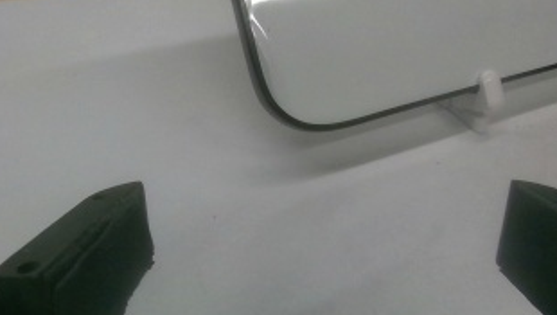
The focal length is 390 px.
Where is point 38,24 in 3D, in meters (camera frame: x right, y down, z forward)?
(-0.184, -0.102, 0.304)

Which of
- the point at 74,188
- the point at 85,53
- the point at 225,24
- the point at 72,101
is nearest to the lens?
the point at 74,188

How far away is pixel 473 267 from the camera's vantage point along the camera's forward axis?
163 mm

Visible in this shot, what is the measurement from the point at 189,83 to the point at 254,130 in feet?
0.205

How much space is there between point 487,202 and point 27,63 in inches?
11.62

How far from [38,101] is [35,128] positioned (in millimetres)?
26

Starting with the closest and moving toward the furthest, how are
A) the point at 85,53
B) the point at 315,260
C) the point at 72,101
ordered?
1. the point at 315,260
2. the point at 72,101
3. the point at 85,53

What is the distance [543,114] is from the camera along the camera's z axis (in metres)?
0.242

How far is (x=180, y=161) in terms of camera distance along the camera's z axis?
0.673 ft

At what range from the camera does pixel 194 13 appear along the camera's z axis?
326 mm

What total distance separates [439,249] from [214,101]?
0.152m

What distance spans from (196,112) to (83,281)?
17.9cm

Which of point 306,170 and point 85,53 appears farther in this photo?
point 85,53

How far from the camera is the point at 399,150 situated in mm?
215

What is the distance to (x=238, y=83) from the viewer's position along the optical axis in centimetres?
25.7

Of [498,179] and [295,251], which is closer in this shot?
[295,251]

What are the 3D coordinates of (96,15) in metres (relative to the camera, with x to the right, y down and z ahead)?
(-0.146, -0.114, 0.319)

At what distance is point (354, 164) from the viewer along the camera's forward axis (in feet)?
0.678

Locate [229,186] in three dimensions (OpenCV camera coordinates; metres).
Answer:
(-0.024, 0.014, 0.194)

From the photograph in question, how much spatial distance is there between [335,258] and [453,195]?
0.239 ft

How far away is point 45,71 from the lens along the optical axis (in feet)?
0.858

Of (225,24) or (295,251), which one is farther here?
(225,24)

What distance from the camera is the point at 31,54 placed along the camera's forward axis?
0.275m
